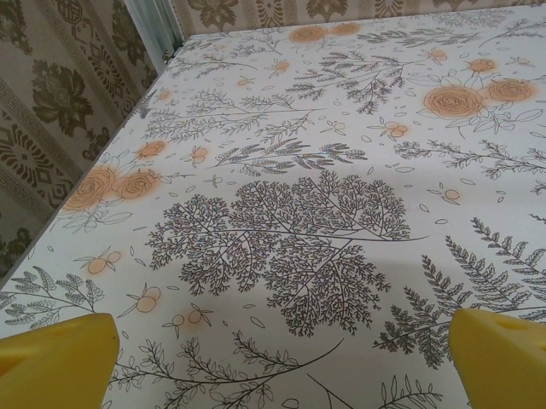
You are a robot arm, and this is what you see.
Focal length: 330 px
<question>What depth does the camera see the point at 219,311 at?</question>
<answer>17.1 centimetres</answer>
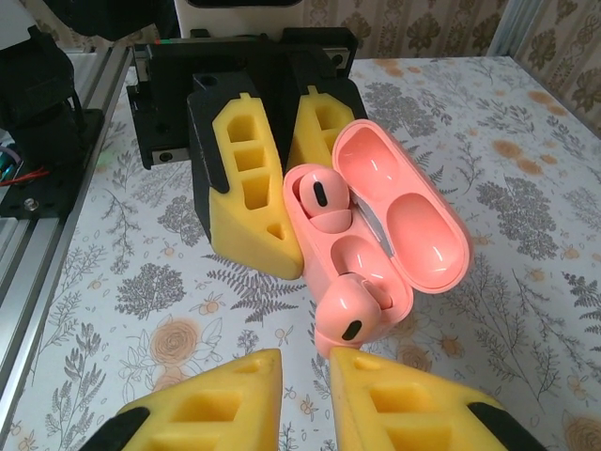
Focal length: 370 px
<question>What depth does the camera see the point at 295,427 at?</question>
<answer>27.4 centimetres</answer>
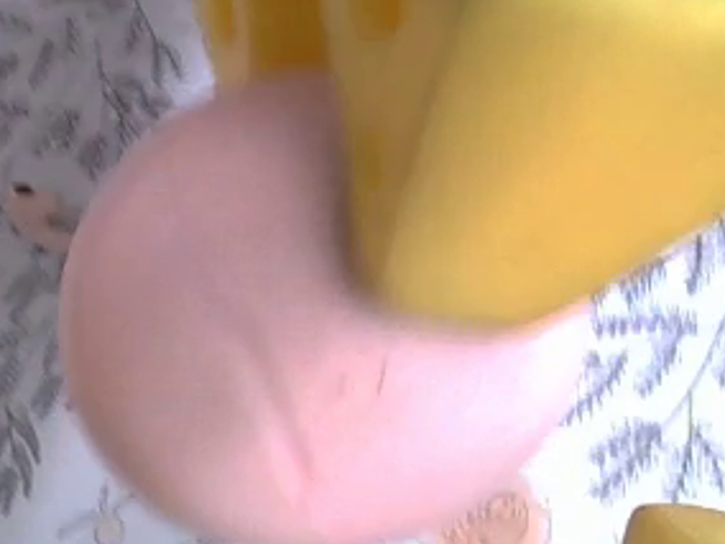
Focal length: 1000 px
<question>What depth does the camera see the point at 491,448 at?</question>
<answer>9.3 centimetres</answer>
